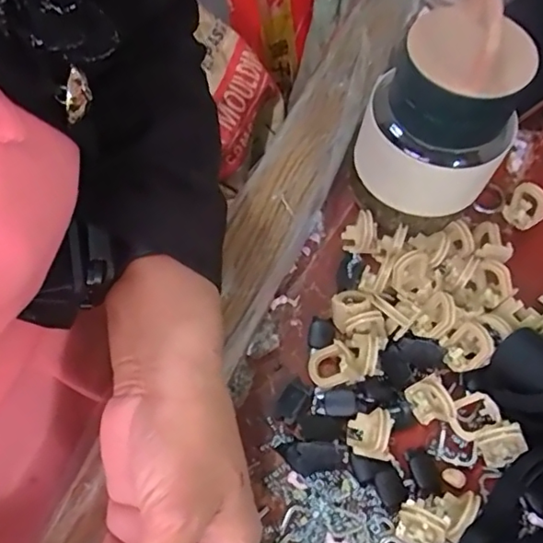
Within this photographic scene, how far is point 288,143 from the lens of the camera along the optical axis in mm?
354

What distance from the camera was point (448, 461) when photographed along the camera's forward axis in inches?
10.77

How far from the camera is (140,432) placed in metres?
0.204

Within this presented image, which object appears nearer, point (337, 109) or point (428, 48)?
point (428, 48)

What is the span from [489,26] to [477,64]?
1.7cm

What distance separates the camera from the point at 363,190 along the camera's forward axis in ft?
1.074

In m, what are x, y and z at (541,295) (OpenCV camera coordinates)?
(0.153, 0.014, 0.315)

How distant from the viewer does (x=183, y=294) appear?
23.1cm

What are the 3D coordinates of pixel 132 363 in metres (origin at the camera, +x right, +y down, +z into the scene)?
(-0.059, 0.039, 0.228)

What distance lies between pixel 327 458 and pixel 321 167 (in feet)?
0.571

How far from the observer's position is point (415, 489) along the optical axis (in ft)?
0.871

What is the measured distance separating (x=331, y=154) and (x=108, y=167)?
6.55 inches

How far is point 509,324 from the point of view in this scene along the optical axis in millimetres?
292

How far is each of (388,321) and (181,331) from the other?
5.01 inches

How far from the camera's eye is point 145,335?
0.744 feet

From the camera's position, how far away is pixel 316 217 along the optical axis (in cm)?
33.2

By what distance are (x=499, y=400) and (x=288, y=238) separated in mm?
141

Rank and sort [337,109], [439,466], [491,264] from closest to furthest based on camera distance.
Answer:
[439,466]
[491,264]
[337,109]

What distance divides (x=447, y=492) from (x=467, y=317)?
9.1 cm

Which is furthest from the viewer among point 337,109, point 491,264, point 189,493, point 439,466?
point 337,109

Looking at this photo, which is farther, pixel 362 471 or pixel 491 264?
pixel 491 264

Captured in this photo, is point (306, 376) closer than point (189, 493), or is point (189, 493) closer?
point (189, 493)

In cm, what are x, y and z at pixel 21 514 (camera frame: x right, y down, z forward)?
(-12.8, 12.4, 27.0)
